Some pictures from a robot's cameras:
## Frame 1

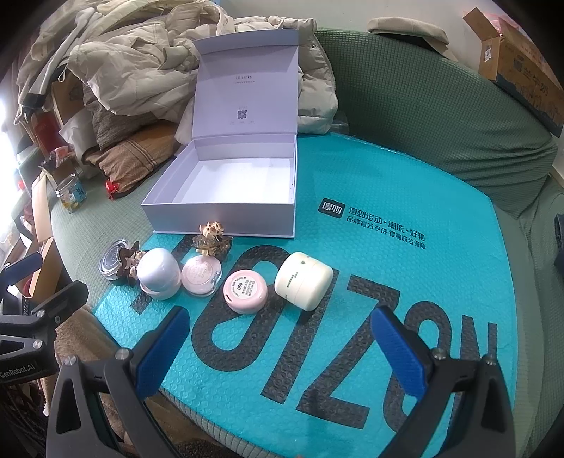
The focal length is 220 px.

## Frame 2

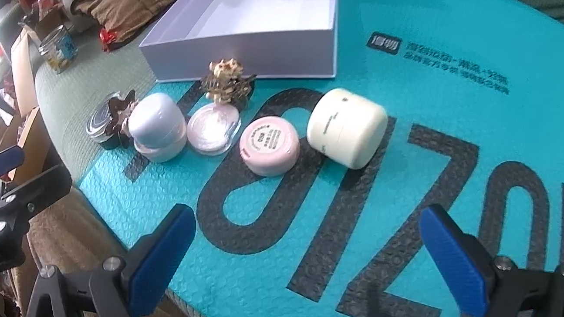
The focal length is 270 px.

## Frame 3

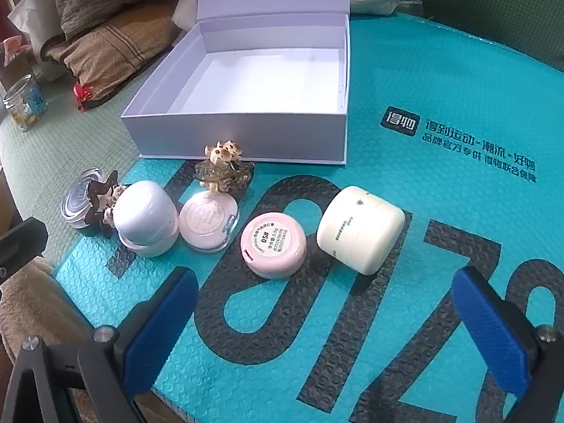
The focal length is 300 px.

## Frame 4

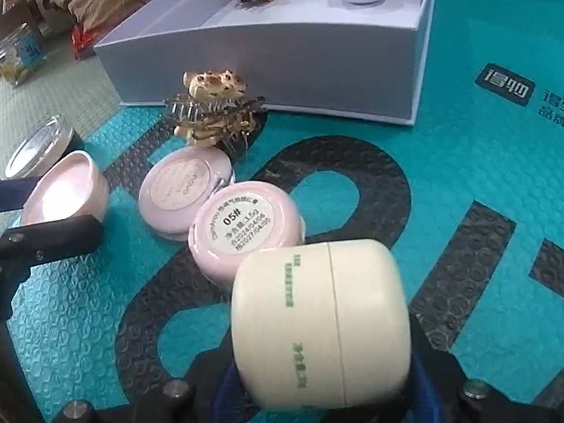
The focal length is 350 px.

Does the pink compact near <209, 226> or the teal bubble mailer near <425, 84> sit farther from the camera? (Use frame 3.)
teal bubble mailer
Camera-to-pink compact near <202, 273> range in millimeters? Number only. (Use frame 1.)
252
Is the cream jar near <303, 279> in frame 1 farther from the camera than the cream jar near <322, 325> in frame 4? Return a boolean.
true
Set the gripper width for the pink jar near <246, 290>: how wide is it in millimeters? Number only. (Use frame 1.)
49
